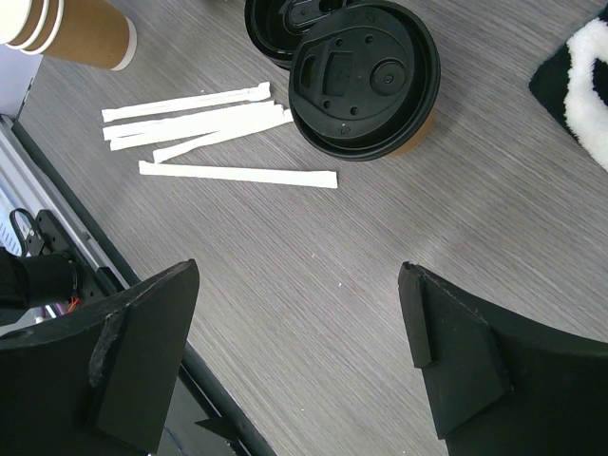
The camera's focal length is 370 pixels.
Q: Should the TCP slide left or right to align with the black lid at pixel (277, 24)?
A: left
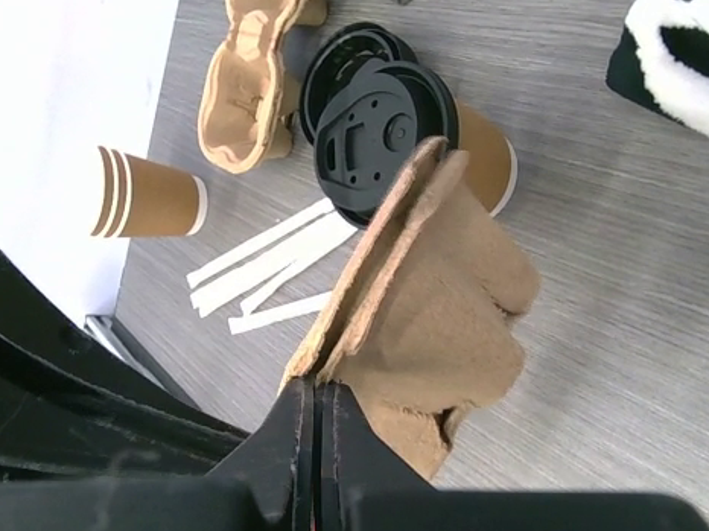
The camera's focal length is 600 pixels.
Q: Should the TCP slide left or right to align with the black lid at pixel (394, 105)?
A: right
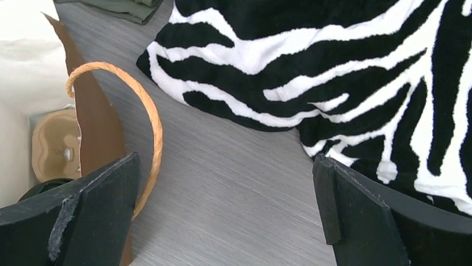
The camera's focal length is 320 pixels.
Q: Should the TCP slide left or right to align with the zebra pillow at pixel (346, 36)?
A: right
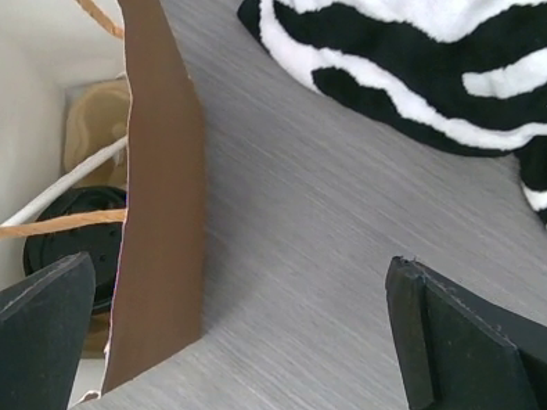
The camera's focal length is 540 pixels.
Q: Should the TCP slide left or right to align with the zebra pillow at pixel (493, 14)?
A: right
